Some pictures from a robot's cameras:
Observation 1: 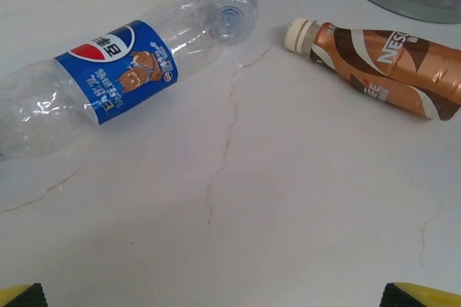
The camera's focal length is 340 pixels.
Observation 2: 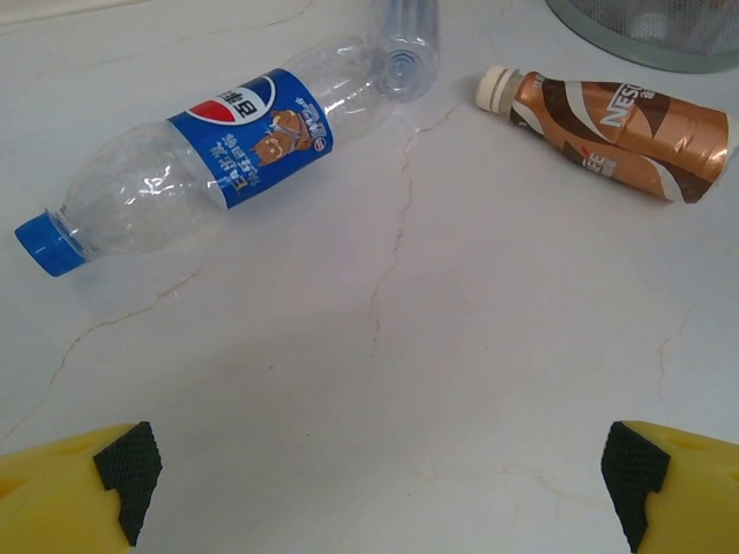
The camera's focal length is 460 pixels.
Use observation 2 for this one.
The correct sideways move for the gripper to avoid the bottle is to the right.
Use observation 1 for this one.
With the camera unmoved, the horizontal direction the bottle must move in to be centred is right.
